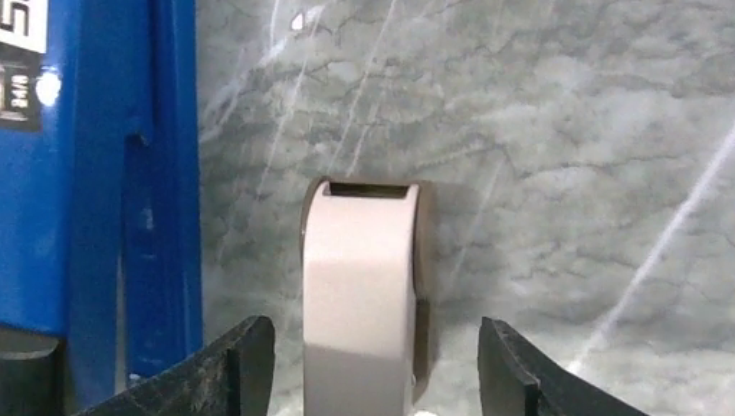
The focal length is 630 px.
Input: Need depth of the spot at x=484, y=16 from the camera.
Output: 13.8 cm
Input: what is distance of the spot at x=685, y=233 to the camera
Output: 14.2 cm
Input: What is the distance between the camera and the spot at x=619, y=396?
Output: 15.8 cm
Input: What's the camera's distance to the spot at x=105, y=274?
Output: 13.5 cm
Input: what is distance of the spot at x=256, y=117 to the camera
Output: 15.6 cm
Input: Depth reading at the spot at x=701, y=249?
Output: 14.2 cm
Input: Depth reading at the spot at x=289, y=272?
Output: 16.7 cm
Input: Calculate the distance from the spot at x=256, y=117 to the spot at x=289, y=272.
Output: 4.1 cm
